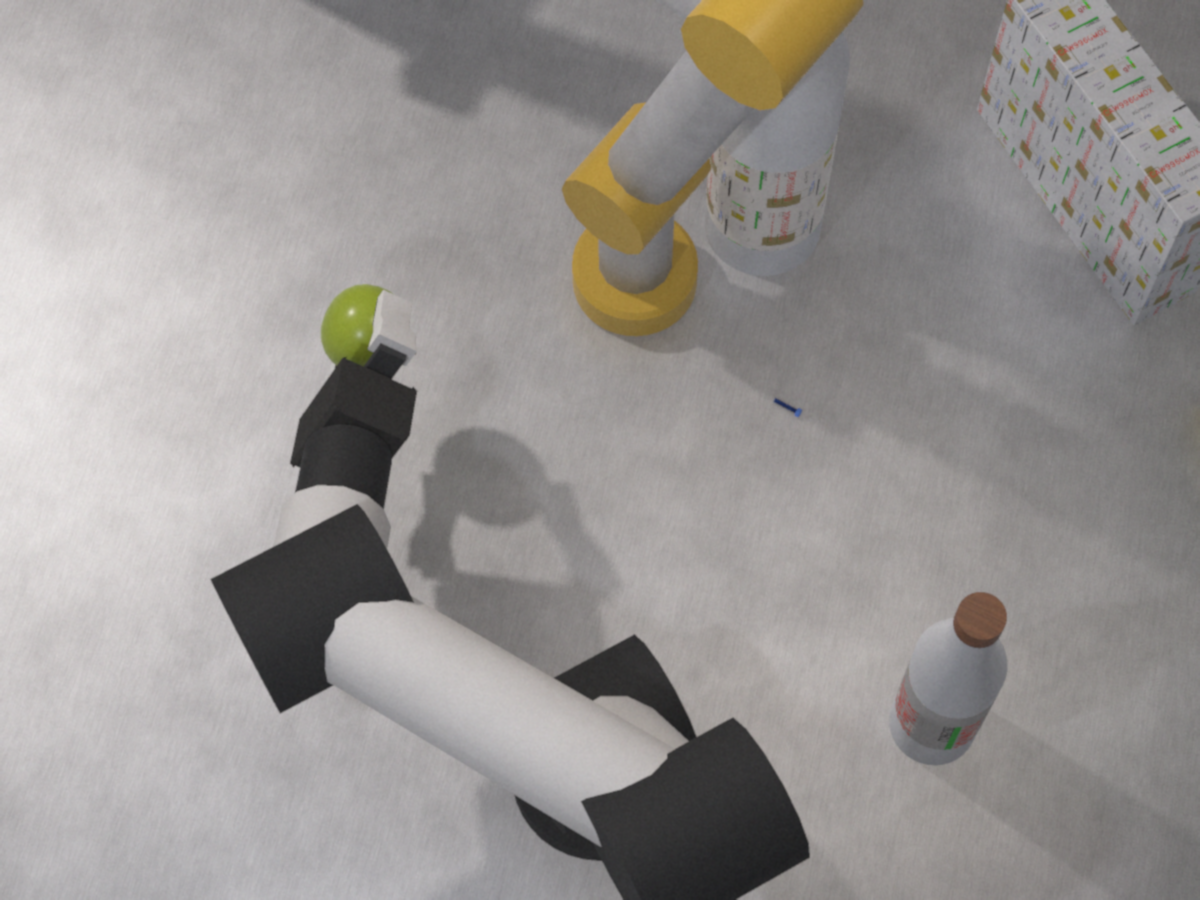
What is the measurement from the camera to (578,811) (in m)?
1.300

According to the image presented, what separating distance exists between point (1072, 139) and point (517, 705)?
2.059 ft

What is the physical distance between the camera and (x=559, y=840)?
1523 mm

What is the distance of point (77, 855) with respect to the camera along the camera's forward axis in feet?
5.097

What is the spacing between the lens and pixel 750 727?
1586mm

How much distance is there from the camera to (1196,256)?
163.6 cm

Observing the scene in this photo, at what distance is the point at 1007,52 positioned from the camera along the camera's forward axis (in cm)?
167.7

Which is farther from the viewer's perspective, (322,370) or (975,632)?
(322,370)

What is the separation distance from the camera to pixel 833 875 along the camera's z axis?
154.6cm

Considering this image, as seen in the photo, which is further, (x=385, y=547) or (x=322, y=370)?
(x=322, y=370)

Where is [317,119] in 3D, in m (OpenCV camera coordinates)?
(-0.218, -0.255, 1.775)

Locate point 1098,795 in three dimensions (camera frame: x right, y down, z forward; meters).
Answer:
(0.339, 0.235, 1.566)

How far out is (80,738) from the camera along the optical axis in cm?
158.5

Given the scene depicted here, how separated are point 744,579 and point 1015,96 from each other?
0.414 m

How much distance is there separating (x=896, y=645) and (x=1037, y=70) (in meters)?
0.423

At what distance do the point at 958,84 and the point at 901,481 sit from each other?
0.337 metres

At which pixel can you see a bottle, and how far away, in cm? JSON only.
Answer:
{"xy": [778, 174], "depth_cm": 157.9}

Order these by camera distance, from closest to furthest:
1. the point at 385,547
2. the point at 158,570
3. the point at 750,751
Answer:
the point at 750,751, the point at 385,547, the point at 158,570
